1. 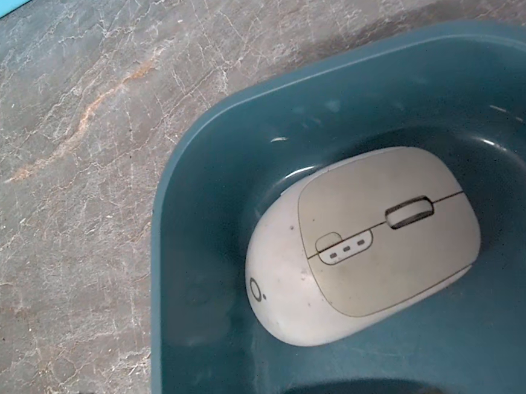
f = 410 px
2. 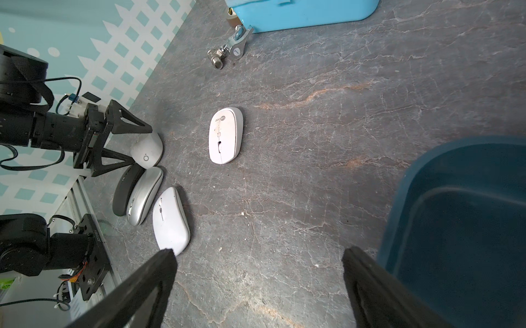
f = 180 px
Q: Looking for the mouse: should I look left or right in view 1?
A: right
